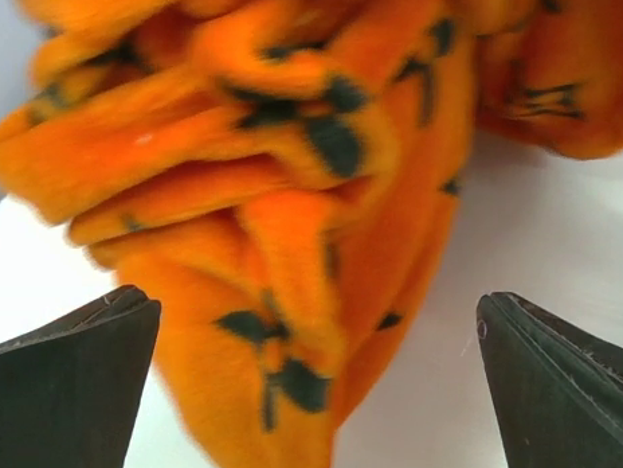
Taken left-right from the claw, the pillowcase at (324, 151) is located 2 millimetres right.
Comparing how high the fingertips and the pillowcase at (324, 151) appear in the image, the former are lower.
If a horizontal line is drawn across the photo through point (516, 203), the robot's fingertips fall below it.
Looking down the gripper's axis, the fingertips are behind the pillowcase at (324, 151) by 38 millimetres.
